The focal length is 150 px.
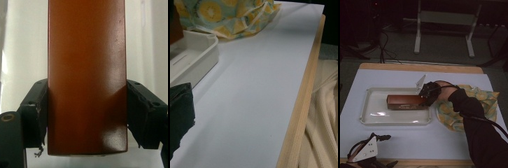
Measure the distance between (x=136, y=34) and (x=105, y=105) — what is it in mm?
153

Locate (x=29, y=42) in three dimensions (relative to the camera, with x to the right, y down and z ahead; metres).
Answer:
(-0.064, -0.049, 0.174)

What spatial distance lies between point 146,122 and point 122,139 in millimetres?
21

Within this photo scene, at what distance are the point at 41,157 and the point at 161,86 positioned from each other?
15.9 cm

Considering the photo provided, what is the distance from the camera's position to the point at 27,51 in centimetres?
17.2

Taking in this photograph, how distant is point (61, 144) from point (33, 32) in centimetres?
14.0

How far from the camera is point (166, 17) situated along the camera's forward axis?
7.04 inches

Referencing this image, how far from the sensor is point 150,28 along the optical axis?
203 millimetres

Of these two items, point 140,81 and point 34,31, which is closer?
point 34,31

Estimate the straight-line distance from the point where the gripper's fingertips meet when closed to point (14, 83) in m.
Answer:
0.094

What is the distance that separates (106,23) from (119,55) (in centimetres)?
2.1

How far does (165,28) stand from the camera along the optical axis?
18.0 cm

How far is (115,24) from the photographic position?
9.3 centimetres

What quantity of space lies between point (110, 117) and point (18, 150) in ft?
0.178

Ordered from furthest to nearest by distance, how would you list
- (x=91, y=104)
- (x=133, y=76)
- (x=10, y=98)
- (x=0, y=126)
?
(x=133, y=76), (x=10, y=98), (x=91, y=104), (x=0, y=126)

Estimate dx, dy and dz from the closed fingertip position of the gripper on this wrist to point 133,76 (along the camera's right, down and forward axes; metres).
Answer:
(0.064, -0.017, 0.087)

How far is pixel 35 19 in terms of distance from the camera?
17.8 cm

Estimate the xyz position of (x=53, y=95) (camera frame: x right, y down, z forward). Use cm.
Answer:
(-1.8, 0.7, 8.7)

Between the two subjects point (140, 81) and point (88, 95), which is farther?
point (140, 81)

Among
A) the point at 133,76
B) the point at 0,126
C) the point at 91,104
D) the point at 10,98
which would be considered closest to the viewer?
the point at 0,126

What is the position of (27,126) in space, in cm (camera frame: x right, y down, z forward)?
(-2.7, 2.0, 7.0)

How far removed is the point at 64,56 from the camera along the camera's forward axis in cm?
8.9

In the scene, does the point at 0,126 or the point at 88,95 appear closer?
the point at 0,126

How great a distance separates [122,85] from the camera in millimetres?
91

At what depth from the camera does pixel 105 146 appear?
8.7 centimetres

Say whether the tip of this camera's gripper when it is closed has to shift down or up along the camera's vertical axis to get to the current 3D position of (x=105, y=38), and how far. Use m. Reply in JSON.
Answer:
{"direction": "up", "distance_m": 0.034}

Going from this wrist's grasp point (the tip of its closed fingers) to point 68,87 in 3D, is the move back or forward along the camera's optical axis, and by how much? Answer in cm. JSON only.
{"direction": "back", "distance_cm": 2.5}
